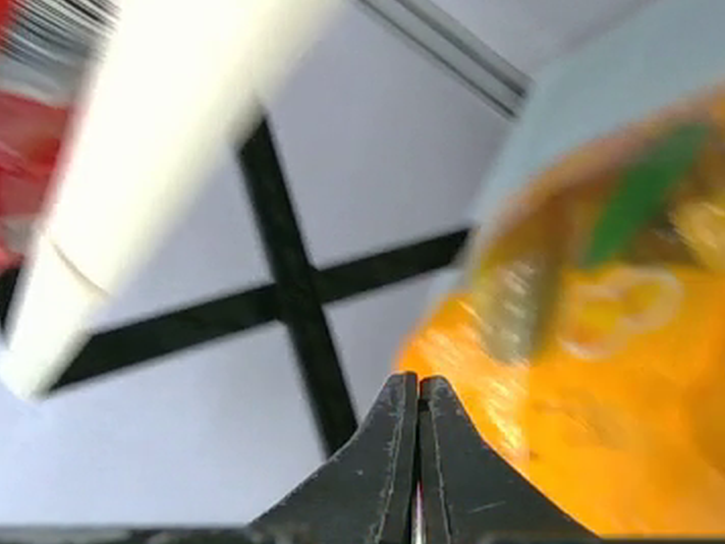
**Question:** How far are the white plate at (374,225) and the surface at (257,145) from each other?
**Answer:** white plate not found

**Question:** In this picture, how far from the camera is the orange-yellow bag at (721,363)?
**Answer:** 6.6 inches

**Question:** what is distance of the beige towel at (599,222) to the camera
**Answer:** beige towel not found

